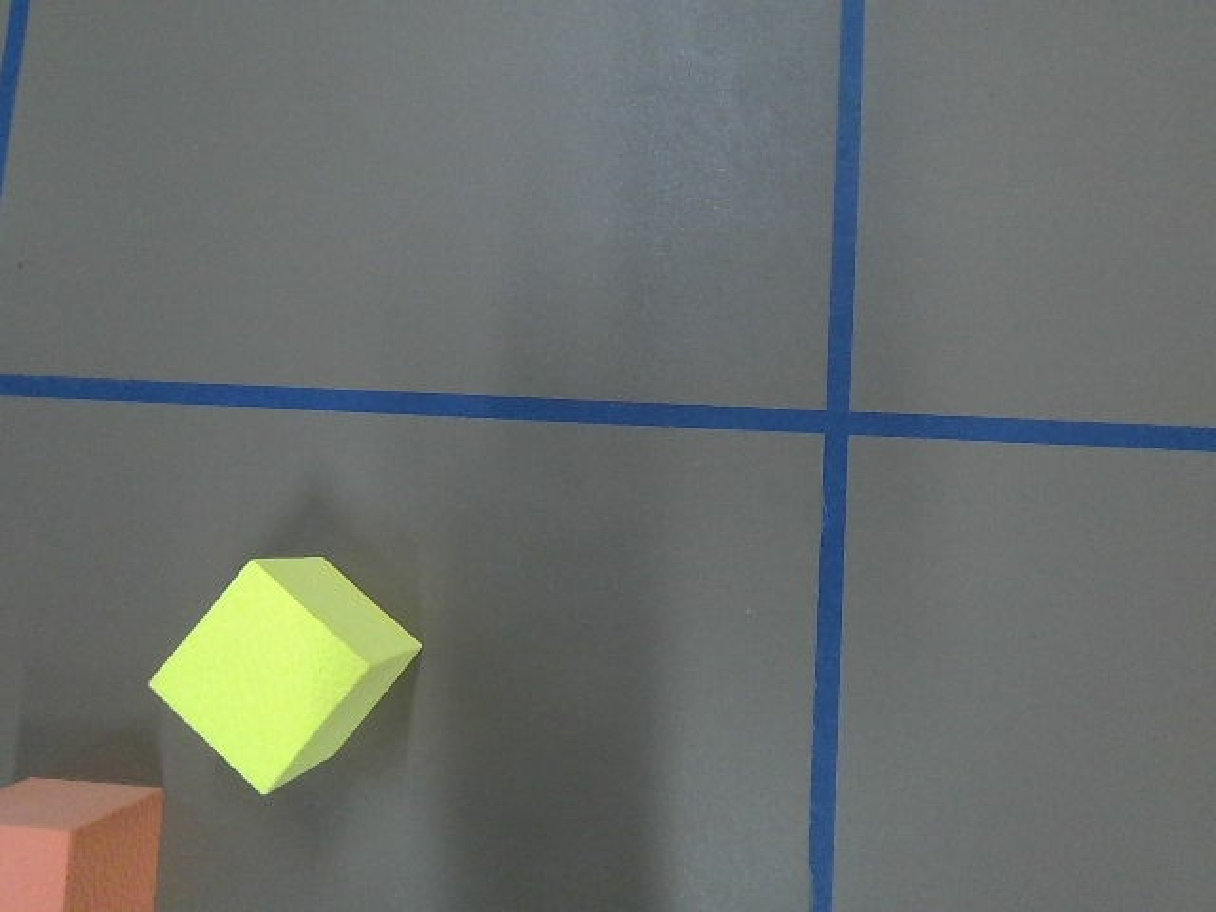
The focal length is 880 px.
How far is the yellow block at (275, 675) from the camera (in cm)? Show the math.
Actual size ≈ 8.1 cm
Endpoints: (211, 748), (355, 586)
Size in pixels = √((355 - 211)² + (748 - 586)²) = 217 px
Distance from the camera = focal length × actual size / size in pixels = 880 × 8.1 / 217 = 32.8 cm
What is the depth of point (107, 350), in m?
0.40
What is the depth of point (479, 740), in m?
0.37
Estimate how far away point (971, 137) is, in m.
0.38
